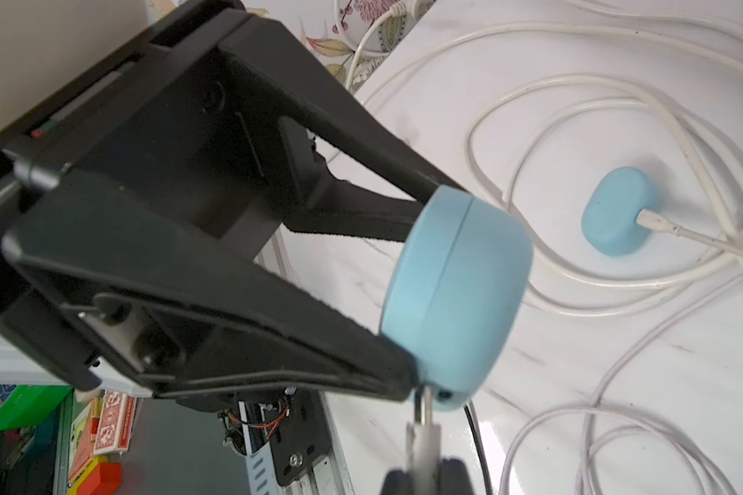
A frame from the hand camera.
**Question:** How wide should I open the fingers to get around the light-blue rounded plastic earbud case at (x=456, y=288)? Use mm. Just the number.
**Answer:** 26

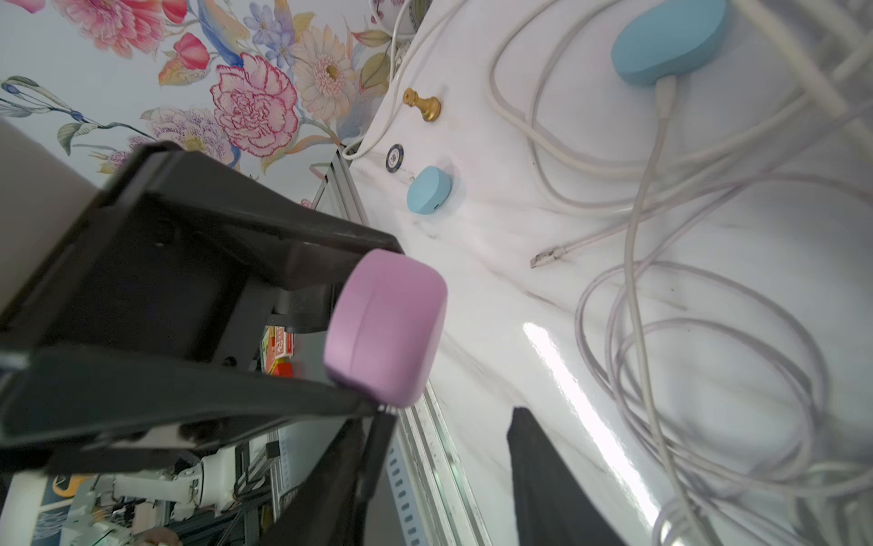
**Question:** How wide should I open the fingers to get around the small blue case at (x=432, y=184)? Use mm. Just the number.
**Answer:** 57

